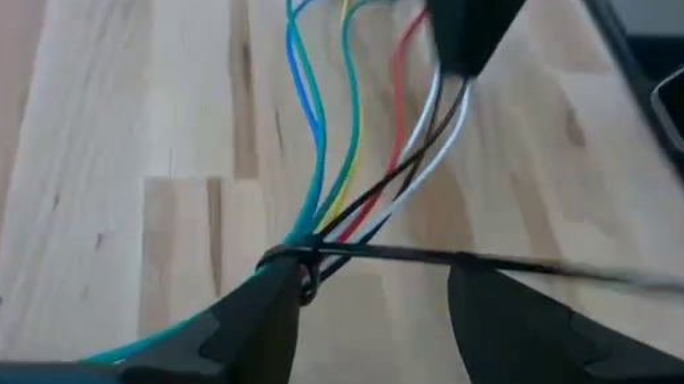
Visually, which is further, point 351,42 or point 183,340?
point 351,42

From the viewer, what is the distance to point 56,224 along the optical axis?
0.147m

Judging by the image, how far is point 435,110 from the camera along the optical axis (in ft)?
0.727

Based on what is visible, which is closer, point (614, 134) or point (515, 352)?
point (515, 352)

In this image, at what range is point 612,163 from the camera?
0.238 metres

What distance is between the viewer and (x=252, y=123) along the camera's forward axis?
188mm

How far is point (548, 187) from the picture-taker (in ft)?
0.714

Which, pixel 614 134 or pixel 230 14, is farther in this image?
pixel 614 134

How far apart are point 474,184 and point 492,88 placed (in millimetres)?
67

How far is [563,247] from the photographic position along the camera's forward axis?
0.666 feet

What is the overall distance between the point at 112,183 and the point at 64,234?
0.080 ft

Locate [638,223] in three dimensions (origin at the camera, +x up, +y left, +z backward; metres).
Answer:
(-0.016, -0.152, -0.223)

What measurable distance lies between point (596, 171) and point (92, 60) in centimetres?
25.1

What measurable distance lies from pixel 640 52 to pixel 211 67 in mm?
284

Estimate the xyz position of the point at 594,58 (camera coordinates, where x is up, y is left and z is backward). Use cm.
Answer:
(8.6, -16.1, -27.9)

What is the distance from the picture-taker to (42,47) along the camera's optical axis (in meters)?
0.178

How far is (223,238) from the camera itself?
16.1 centimetres
